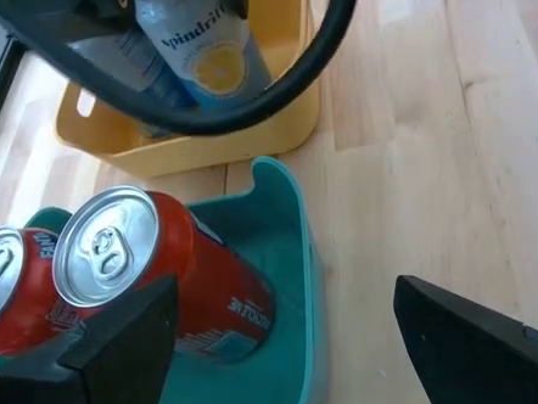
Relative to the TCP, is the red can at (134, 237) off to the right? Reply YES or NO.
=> NO
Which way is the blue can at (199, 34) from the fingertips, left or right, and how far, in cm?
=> left: 4.5 cm
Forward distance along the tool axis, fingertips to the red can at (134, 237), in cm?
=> 4.9 cm
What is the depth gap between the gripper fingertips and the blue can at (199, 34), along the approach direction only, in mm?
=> 182 mm
